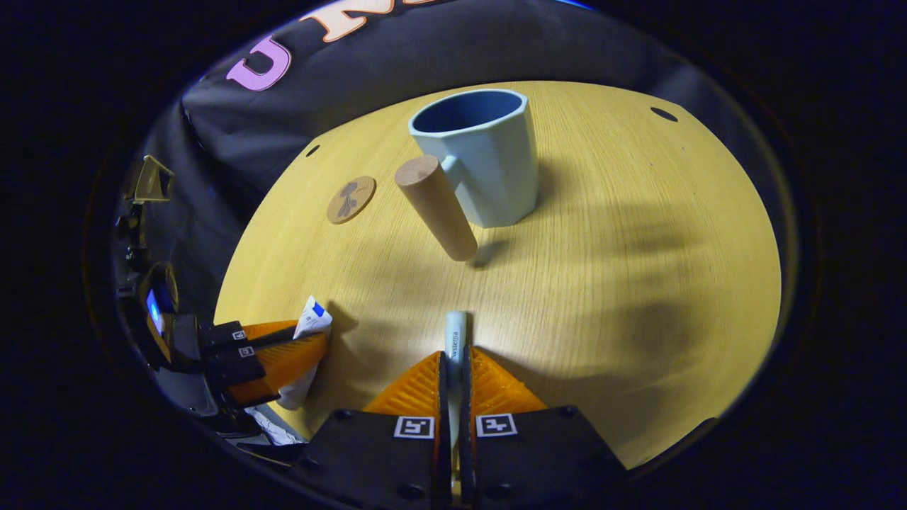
### If y counts upward from the bottom of the image, does max(y of the wooden handle, y of the tube) equal the y of the wooden handle?
yes

### Cutting the print down the middle and keeping only the right piece, would you still have most of the tube?
no

### If you index the photo as a matrix with rows counted from the top, does the tube sit in a later row than the wooden handle?
yes

### Copying the photo's arrangement of the light blue cup and the tube onto a shelf, which side would the light blue cup occupy, right or left?
right

